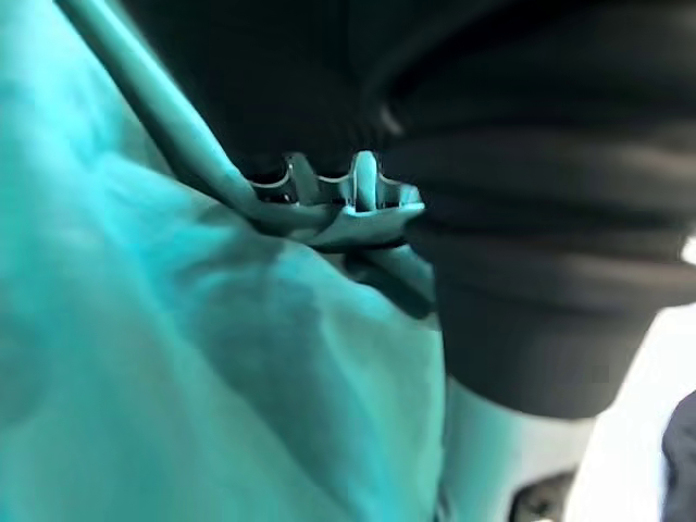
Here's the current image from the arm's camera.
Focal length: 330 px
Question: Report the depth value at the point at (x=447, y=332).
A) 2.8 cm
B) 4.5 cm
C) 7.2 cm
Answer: C

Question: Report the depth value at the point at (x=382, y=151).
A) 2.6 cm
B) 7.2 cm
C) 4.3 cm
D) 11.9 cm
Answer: B

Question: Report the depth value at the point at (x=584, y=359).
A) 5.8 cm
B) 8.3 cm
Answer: A

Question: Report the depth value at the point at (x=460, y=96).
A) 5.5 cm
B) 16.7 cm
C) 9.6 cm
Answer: A

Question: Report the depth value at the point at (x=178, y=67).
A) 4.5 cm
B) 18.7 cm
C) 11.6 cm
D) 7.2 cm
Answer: D

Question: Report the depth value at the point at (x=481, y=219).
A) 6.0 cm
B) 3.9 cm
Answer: A

